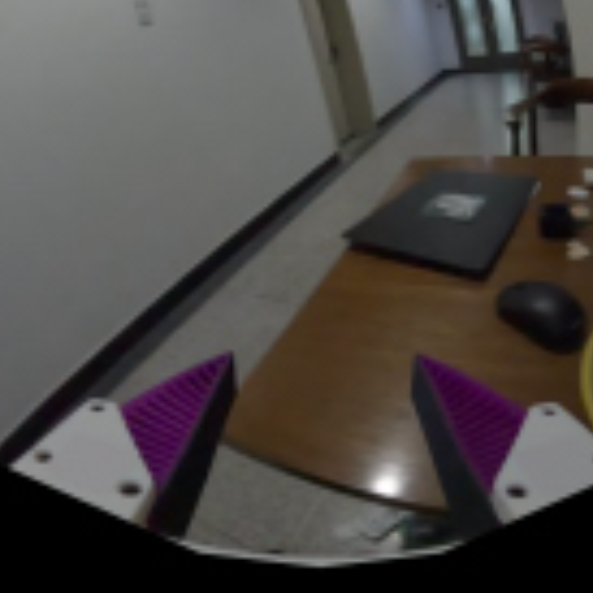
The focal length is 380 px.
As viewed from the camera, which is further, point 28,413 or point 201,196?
point 201,196

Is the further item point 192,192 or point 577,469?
point 192,192

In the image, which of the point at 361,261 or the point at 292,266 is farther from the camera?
the point at 292,266

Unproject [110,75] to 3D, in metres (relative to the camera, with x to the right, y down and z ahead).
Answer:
(-0.999, -1.079, 1.540)

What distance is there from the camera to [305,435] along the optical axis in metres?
0.408

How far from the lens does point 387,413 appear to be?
40.0cm

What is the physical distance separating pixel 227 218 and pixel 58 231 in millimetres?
1143

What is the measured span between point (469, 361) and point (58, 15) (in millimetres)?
2123

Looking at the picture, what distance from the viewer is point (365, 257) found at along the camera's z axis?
0.657 meters

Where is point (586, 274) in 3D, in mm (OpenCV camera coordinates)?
(429, -10, 443)

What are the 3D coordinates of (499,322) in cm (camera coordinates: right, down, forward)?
(26.3, 4.4, 44.7)

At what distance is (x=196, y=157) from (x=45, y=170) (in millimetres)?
966

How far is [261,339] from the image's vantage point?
5.553 ft

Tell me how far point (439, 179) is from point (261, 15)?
7.885 feet

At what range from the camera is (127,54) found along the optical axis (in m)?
1.575

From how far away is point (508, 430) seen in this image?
9.3 cm

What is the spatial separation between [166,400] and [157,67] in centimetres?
221.3

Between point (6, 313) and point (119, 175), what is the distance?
0.932 meters

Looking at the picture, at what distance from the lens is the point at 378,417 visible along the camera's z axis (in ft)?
1.311

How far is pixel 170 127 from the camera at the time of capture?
1.928m

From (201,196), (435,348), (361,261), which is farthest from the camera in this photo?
(201,196)

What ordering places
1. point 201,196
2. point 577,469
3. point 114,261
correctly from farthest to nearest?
point 201,196
point 114,261
point 577,469

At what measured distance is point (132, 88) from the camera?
1.661 metres
